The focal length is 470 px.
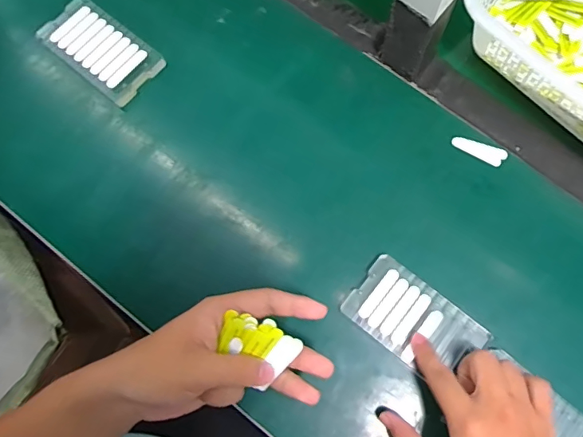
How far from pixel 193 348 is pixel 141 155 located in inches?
8.93

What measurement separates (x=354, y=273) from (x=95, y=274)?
0.798 feet

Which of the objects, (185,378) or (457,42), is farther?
(457,42)

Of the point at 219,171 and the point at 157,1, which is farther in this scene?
the point at 157,1

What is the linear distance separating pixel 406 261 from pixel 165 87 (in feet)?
0.990

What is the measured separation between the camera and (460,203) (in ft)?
1.459

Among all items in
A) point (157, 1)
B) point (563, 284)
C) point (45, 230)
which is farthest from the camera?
point (157, 1)

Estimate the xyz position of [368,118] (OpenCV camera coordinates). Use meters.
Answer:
(0.079, -0.103, 0.476)

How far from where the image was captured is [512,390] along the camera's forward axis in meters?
0.348

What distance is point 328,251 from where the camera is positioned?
441 millimetres

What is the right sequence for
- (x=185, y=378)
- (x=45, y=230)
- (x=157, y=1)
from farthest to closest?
(x=157, y=1) > (x=45, y=230) > (x=185, y=378)

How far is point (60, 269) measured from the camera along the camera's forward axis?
2.304 ft

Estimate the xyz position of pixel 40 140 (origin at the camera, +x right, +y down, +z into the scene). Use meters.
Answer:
(-0.249, -0.078, 0.490)

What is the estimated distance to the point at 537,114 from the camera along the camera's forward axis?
0.462 metres

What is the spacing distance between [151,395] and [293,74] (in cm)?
33.4

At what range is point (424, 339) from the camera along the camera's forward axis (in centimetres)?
39.2

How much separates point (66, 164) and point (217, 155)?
0.491 ft

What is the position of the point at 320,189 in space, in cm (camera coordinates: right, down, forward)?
(2.9, -2.9, 46.1)

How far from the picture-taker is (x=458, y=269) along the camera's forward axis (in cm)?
43.0

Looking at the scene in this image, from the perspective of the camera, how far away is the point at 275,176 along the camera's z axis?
46.6cm

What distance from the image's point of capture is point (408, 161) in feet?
1.503

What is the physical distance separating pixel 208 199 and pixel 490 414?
30.4 centimetres

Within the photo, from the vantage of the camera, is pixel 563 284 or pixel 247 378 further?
pixel 563 284
